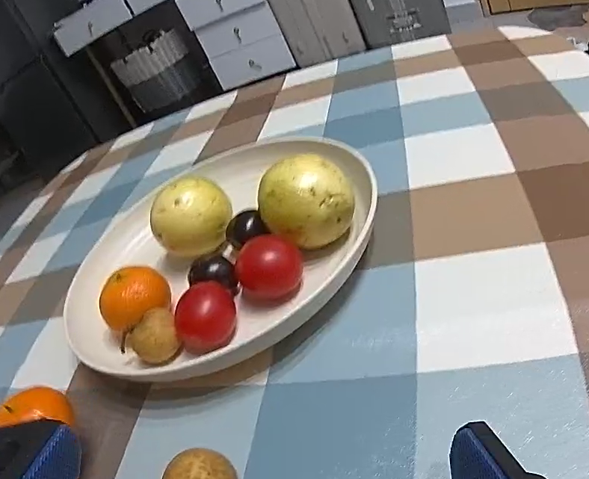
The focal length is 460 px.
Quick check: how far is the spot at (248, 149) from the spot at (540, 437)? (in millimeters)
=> 268 mm or so.
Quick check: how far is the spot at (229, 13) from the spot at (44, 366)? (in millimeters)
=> 1869 mm or so.
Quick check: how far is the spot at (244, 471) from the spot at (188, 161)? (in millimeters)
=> 339 mm or so.
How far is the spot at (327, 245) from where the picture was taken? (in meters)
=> Approximately 0.245 m.
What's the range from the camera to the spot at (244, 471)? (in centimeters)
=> I'd say 16.0 cm.
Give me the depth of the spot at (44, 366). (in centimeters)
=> Maybe 26.4 cm.
